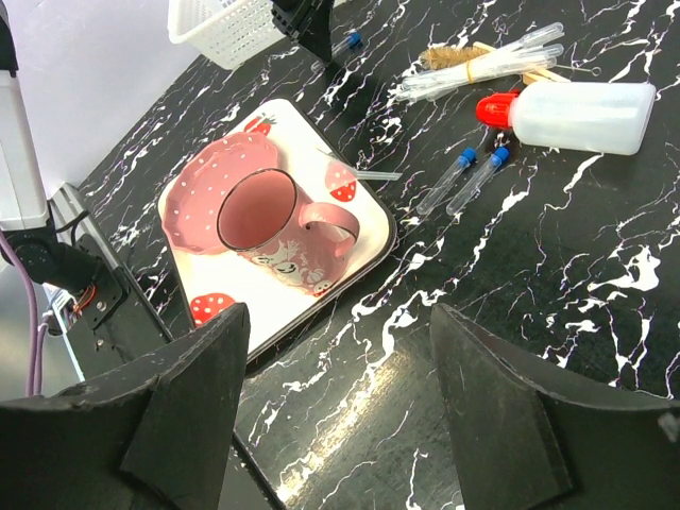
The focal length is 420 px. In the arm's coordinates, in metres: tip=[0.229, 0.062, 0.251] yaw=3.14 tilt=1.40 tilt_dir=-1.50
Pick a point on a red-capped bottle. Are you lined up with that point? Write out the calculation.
Red-capped bottle: at (579, 116)
Where the gripper would land if lowered vertically: (458, 414)
Gap right in the picture ~ 0.149 m
Gap up in the picture ~ 0.230 m
Picture right, in the arm's axes = (cos(yaw), sin(yaw)) = (cos(3.14), sin(3.14)) = (-1.000, 0.002)
Picture up, in the arm's axes = (-sin(yaw), cos(yaw)) = (-0.002, -1.000)
Move = gap right * picture right + gap up * picture up = 0.149 * (-1.000, 0.002) + 0.230 * (-0.002, -1.000) = (-0.149, -0.230) m
Target = tip + move = (0.229, 0.062) + (-0.149, -0.230) = (0.080, -0.168) m
Length of the move = sqrt((-0.149)**2 + (-0.230)**2) = 0.274 m
Lined up (within 0.02 m)? 0.274 >= 0.02, so no
